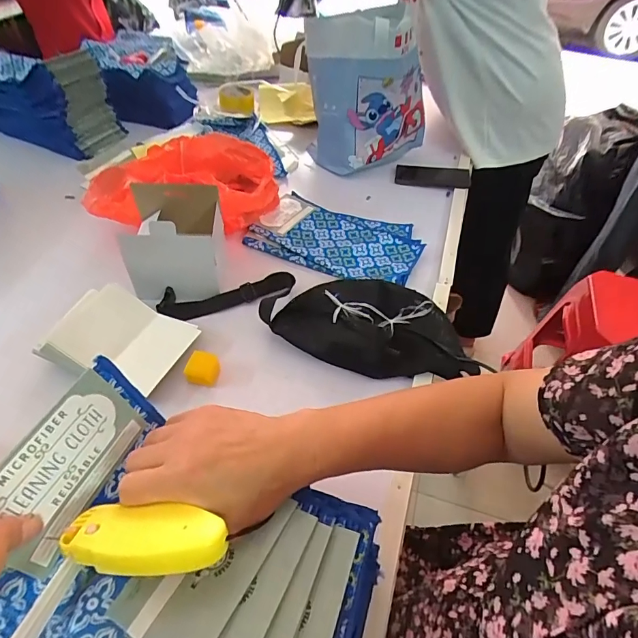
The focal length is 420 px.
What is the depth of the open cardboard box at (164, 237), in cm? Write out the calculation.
Opposite edges: (153, 183), (153, 306)
Real span ~ 19.1 cm
Span in pixels = 306 - 183 = 123 px
Distance from the camera = focal length * real span / span in pixels = 420 * 19.1 / 123 = 65.2 cm
